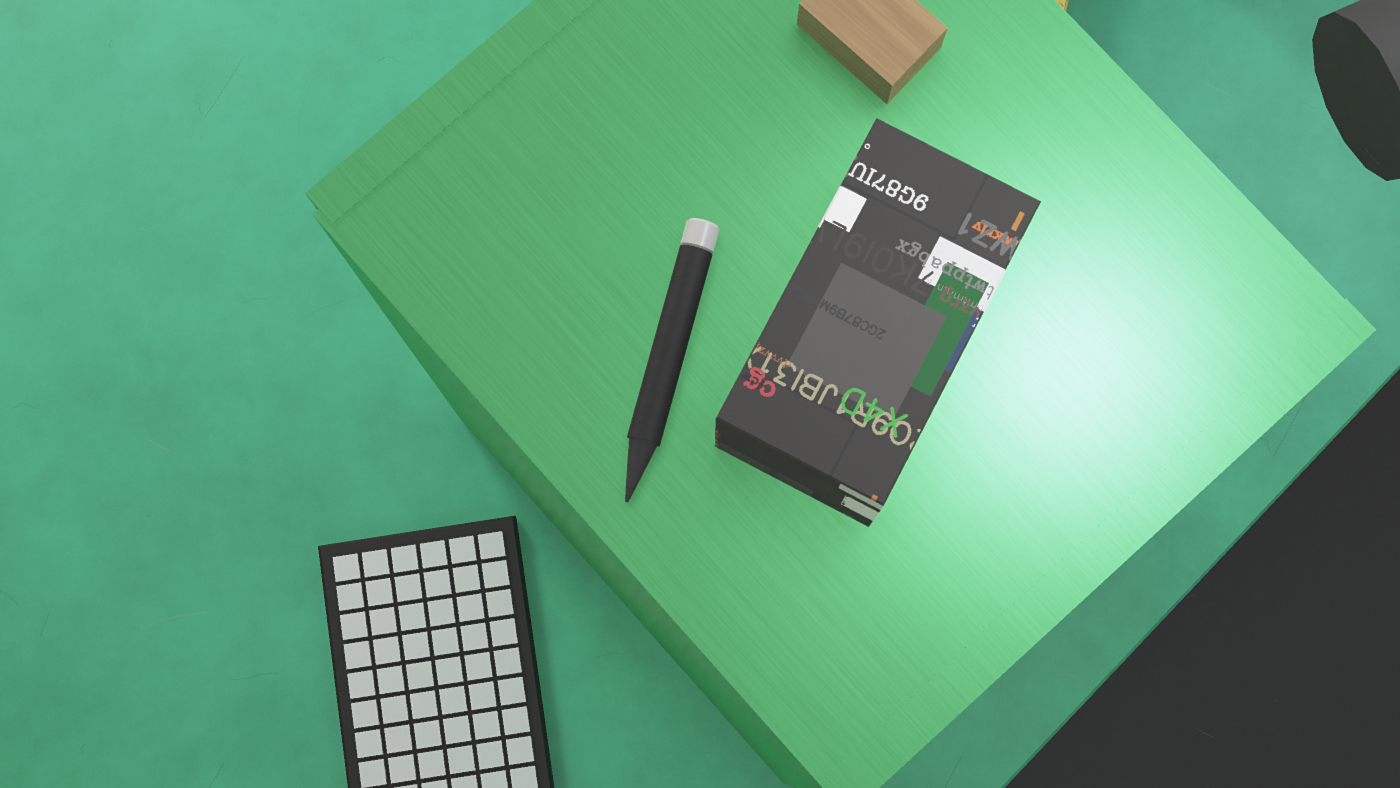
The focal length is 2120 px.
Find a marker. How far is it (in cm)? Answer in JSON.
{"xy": [669, 347], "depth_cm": 85.2}
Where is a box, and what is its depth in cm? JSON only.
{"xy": [873, 322], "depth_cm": 79.3}
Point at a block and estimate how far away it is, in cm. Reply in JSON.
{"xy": [875, 38], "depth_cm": 86.2}
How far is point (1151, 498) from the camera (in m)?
0.855
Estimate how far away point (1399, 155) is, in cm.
103.6
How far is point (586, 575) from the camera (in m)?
1.393
